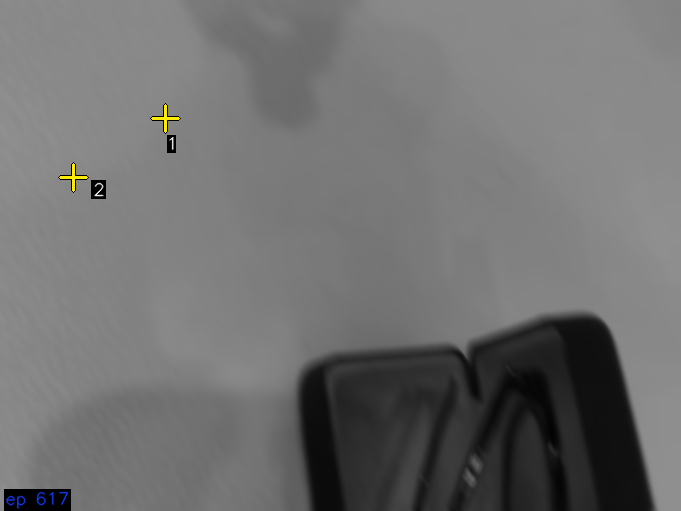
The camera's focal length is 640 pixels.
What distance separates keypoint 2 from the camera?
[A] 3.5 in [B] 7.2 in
[B]
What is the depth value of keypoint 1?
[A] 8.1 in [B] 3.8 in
[A]
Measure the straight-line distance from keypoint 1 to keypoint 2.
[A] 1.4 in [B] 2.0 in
[A]
